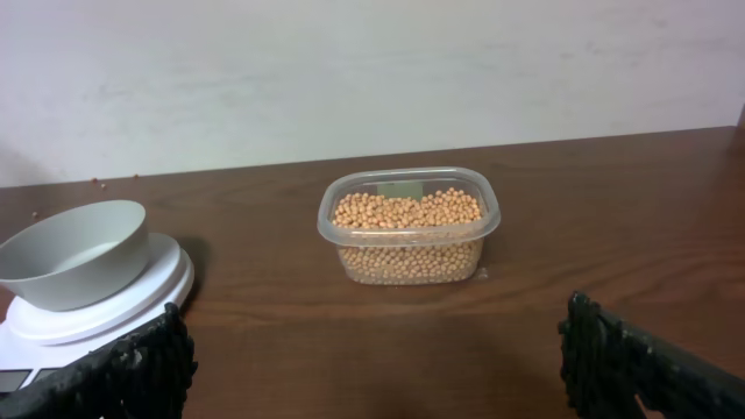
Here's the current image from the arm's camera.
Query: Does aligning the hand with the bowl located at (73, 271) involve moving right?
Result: no
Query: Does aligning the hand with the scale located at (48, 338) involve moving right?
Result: no
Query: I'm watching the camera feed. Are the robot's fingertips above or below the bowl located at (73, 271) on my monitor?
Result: below
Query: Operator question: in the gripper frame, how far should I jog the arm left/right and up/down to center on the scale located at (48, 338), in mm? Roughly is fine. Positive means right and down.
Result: (-250, 142)
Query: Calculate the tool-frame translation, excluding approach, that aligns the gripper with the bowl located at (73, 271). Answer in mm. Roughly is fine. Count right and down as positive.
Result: (-226, 92)
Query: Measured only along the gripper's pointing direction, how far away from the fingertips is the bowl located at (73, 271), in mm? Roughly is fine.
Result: 165
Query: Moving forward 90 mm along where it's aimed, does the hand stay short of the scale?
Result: yes
